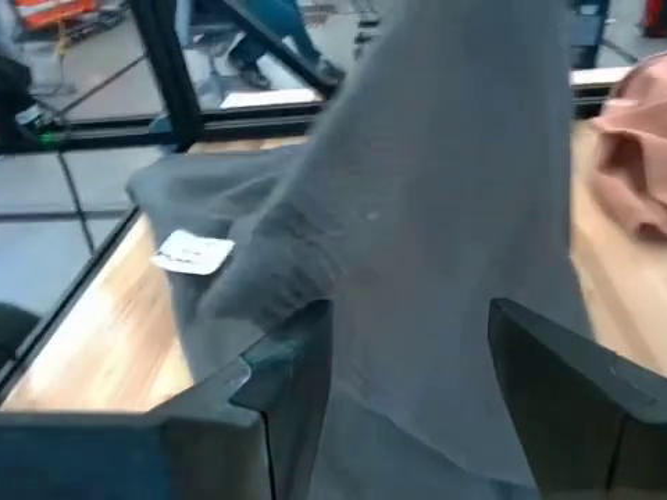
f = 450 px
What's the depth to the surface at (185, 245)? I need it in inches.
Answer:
15.1 in
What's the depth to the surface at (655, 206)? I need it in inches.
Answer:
14.6 in
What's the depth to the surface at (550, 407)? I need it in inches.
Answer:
3.0 in
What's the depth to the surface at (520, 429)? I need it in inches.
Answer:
3.5 in
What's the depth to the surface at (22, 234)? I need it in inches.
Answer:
80.1 in
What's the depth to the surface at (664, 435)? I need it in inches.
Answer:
2.0 in
